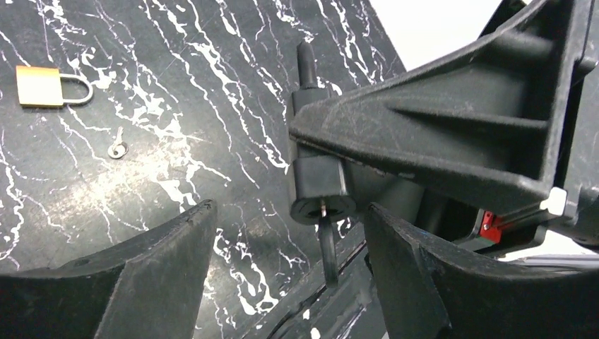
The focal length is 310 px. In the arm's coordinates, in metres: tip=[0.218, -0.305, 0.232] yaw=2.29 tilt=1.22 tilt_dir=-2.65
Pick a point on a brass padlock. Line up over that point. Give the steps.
Brass padlock: pixel (38, 79)
Going straight down, the gripper lands at: (289, 208)
Error right in the picture ~ -0.145 m
Error up in the picture ~ 0.134 m
Picture right, in the arm's axes = (cos(yaw), sin(yaw)) = (cos(2.29), sin(2.29)) = (-0.659, 0.752)
Picture up, in the arm's axes = (-sin(yaw), cos(yaw)) = (-0.752, -0.659)
Move = error right * picture right + error up * picture up = -0.145 * (-0.659, 0.752) + 0.134 * (-0.752, -0.659) = (-0.005, -0.197) m
New position = tip + move = (0.218, -0.305) + (-0.005, -0.197) = (0.213, -0.502) m
Length of the move = sqrt((-0.005)**2 + (-0.197)**2) = 0.197 m
Lined up to begin with (within 0.02 m)? 0.197 >= 0.02, so no
